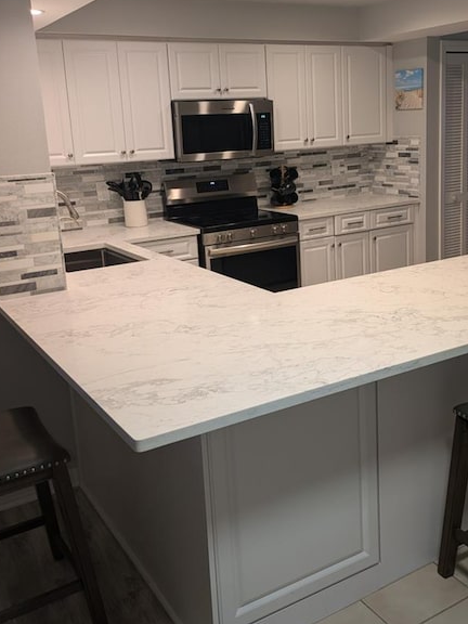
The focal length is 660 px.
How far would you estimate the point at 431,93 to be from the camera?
15.8ft

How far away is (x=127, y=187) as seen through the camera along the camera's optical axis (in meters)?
4.43

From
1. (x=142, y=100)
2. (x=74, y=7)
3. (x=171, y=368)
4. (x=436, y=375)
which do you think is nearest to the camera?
(x=171, y=368)

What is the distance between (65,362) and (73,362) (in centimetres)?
2

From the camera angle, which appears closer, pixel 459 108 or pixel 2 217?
pixel 2 217

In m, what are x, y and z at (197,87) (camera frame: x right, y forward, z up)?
(-0.24, 4.33, 1.49)

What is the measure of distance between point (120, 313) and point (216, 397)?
86cm

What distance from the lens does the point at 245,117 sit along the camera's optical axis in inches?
176

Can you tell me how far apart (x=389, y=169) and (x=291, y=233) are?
1312mm

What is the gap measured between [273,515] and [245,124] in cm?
320

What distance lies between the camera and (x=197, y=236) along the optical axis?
4.26 metres

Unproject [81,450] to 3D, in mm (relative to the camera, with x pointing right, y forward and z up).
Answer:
(-628, 2859, -569)

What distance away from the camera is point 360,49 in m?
4.89

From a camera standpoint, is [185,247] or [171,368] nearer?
[171,368]

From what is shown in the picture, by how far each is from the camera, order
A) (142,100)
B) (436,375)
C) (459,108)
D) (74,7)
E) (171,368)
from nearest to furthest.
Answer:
(171,368)
(436,375)
(74,7)
(142,100)
(459,108)

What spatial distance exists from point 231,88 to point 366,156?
5.17 feet

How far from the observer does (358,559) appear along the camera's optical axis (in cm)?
207

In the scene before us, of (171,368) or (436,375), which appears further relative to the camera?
(436,375)

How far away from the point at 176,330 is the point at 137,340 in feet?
0.41

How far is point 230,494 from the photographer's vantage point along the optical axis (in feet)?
5.87

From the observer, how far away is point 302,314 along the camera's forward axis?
2055 millimetres

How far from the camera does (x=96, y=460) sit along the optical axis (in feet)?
8.73

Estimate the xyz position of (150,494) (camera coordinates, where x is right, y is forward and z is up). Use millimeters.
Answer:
(-258, 2135, -564)
